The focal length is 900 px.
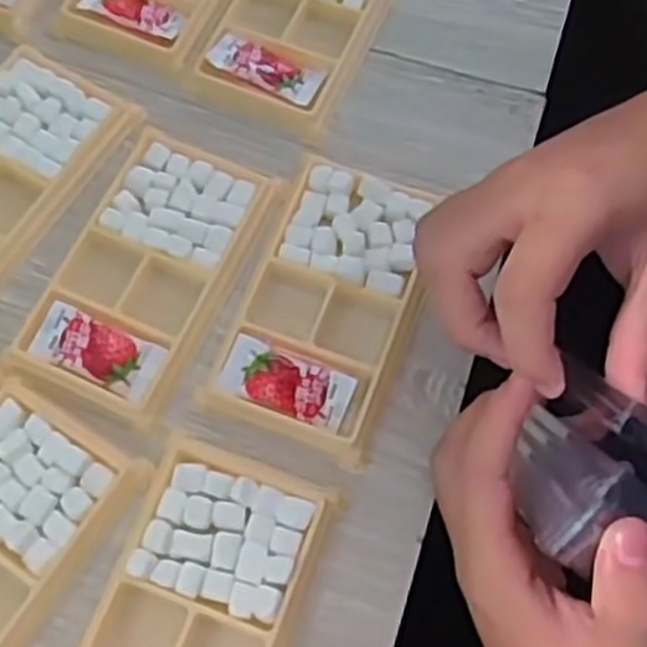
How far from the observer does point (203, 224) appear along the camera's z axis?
1.389ft

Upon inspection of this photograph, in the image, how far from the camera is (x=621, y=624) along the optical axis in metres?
0.278

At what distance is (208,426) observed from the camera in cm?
39.7

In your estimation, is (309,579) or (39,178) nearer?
(309,579)

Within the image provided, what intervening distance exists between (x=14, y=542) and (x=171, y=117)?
8.78 inches

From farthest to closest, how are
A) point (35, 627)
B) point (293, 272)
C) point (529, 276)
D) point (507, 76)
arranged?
point (507, 76)
point (293, 272)
point (35, 627)
point (529, 276)

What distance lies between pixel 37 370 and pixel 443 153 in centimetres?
22.2

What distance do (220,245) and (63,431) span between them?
11.0 centimetres

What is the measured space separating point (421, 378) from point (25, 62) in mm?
261

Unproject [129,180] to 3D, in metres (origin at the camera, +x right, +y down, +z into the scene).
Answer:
(-0.095, -0.070, 0.435)

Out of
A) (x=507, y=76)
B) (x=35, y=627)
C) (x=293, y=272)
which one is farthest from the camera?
(x=507, y=76)

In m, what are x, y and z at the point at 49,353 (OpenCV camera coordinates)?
(-0.124, 0.013, 0.404)

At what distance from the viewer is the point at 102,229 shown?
420 millimetres

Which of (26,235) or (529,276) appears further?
(26,235)

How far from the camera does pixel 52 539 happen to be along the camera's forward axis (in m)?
0.373

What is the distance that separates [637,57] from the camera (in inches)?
28.03

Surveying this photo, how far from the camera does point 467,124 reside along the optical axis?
1.496 feet

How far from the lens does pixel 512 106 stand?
45.8cm

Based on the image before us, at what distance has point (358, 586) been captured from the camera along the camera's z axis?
1.226 ft

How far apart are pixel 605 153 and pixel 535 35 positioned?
18.7 cm

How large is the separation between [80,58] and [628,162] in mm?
302

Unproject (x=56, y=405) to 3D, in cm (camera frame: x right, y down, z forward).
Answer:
(-12.0, 3.7, 40.1)
